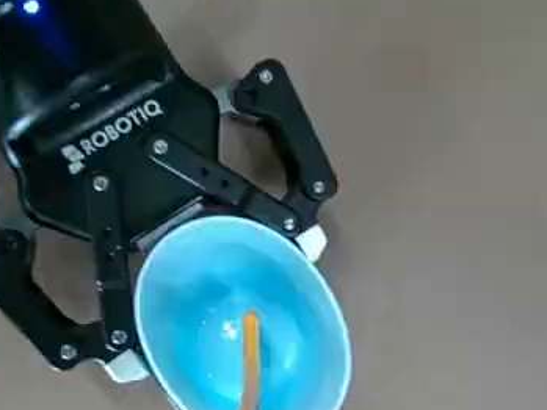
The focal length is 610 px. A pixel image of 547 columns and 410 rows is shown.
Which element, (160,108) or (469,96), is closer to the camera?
(160,108)

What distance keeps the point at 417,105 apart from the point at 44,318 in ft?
0.646

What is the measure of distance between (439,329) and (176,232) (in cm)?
15.5

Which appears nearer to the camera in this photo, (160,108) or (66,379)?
(160,108)

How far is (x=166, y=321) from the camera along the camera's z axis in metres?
0.217

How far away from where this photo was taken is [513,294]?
303 mm

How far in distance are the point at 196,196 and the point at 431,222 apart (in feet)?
0.418

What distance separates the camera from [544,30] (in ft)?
1.020

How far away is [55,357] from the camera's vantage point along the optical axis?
22.4 cm

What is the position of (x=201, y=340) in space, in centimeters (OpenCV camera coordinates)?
(-2.7, 5.2, 22.7)

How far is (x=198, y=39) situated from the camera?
11.58 inches

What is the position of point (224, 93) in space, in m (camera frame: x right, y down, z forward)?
(-0.019, -0.044, 0.246)

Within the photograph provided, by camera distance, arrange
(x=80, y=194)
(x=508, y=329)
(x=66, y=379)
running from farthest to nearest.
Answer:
(x=508, y=329)
(x=66, y=379)
(x=80, y=194)

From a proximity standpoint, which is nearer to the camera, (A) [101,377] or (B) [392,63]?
(A) [101,377]

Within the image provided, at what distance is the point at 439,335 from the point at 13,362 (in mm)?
207

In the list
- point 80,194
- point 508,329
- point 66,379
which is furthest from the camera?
point 508,329

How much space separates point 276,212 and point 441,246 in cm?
10.4

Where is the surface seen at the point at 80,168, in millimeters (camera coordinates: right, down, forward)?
(-70, -13, 224)

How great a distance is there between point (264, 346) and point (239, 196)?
58 mm

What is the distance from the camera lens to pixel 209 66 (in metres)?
0.294

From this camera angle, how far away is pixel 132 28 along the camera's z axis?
0.222 m

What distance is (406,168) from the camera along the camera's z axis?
30.1 cm

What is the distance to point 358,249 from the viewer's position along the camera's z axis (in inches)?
11.68
